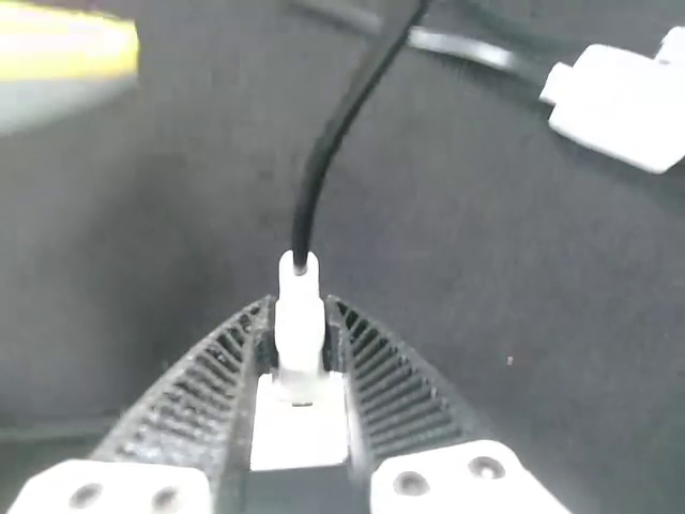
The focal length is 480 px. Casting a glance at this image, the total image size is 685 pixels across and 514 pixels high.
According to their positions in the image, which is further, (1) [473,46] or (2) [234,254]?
(1) [473,46]

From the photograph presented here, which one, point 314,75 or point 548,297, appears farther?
point 314,75

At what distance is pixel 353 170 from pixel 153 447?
0.139 metres

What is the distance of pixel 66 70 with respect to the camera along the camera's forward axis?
11.7 cm

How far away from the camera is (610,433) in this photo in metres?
0.159

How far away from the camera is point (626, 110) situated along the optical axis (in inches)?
7.16

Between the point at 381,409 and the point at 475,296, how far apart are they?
0.319 ft

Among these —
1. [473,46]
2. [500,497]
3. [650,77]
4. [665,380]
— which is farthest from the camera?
[473,46]

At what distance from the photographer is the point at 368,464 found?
8.0 cm

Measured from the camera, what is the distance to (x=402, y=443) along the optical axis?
0.084m

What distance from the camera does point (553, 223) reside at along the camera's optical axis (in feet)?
0.610

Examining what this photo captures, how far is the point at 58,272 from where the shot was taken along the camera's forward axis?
0.192 metres

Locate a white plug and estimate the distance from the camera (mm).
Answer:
(301,333), 121 mm

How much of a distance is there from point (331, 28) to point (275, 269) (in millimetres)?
118

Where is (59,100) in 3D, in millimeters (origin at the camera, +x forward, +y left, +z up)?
(119, 67, 36)

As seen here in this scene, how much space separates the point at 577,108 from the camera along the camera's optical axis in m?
0.189

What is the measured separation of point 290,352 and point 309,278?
1.9 centimetres

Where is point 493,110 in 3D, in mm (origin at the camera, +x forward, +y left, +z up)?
(205, -66, 58)
